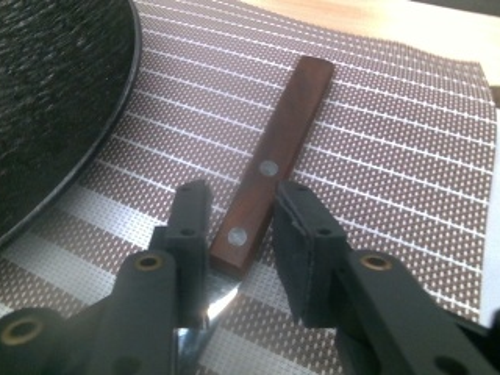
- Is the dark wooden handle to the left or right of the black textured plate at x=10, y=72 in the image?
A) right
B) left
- A
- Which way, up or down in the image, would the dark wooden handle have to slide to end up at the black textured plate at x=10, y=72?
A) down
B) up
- B
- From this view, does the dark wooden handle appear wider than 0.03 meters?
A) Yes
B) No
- B
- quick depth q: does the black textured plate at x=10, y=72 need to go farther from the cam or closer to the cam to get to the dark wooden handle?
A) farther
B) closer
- B
